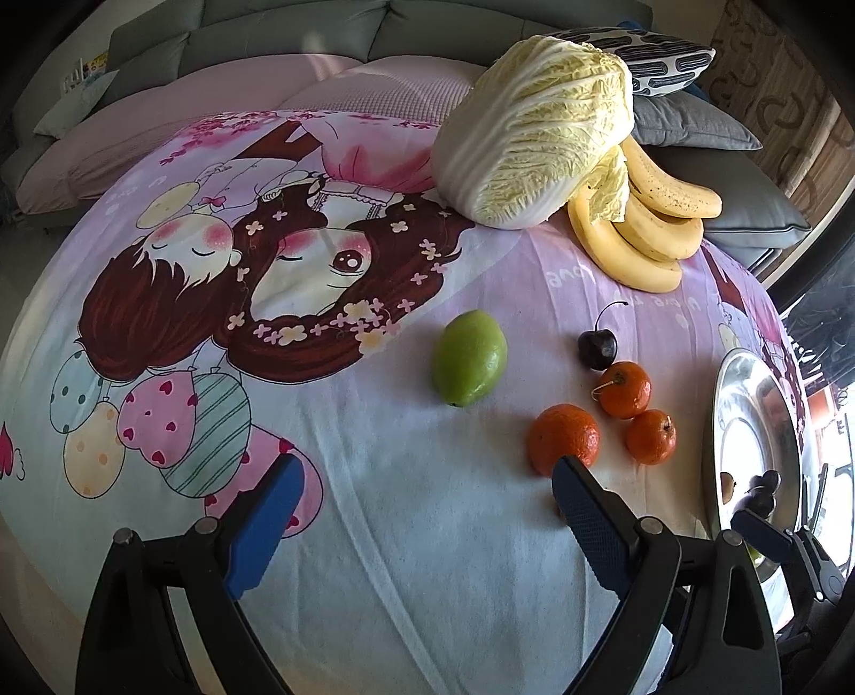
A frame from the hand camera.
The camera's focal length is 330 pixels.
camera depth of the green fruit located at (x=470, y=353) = 16.2 cm
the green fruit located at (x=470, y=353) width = 3.7 cm
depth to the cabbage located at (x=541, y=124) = 14.3 cm
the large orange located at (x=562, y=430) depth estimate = 14.9 cm
